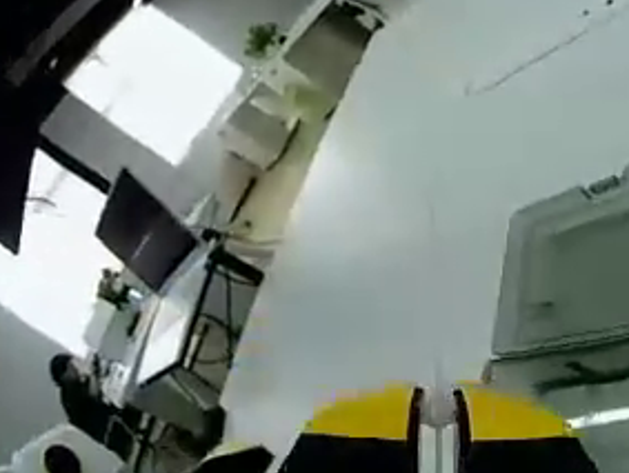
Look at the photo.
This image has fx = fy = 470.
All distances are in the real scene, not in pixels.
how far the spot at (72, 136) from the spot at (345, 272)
463.7 centimeters
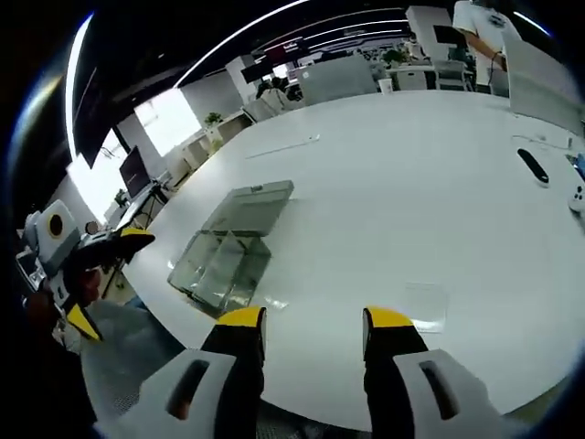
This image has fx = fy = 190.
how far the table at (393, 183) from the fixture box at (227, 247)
27.7 centimeters
